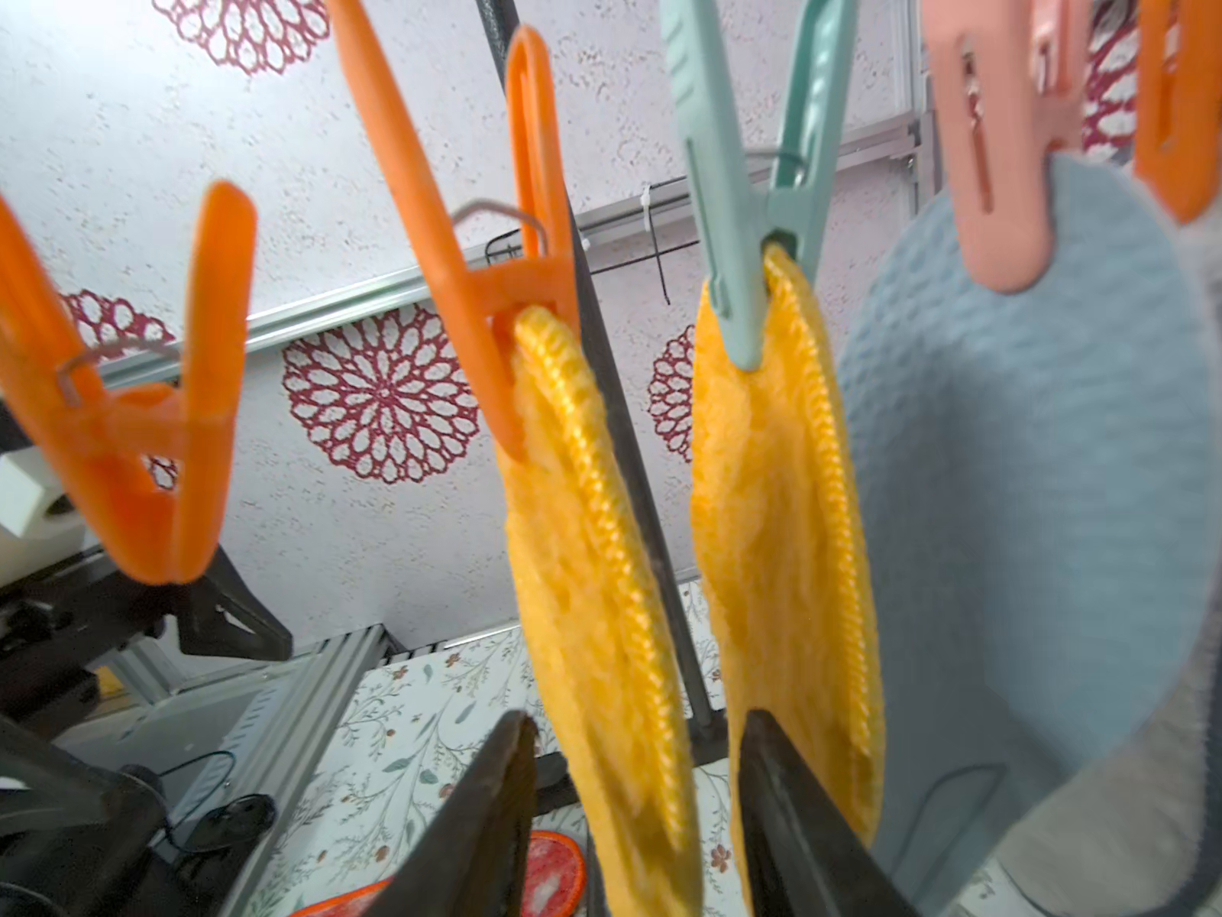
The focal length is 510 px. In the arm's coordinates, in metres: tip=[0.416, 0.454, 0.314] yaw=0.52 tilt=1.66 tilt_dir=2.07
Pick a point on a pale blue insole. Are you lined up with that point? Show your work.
Pale blue insole: pixel (1019, 477)
Where the gripper would land if it went straight down: (639, 741)
Gap right in the image ~ 0.084 m
Gap up in the image ~ 0.027 m
Image right, in the arm's axes = (cos(yaw), sin(yaw)) = (cos(0.52), sin(0.52)) = (0.868, 0.497)
Image up, in the arm's axes = (-sin(yaw), cos(yaw)) = (-0.497, 0.868)
Move = gap right * image right + gap up * image up = 0.084 * (0.868, 0.497) + 0.027 * (-0.497, 0.868) = (0.059, 0.065) m
New position = tip + move = (0.416, 0.454) + (0.059, 0.065) = (0.475, 0.519) m
Length of the move = sqrt(0.059**2 + 0.065**2) = 0.088 m
Lined up (within 0.02 m)? 0.088 >= 0.02, so no
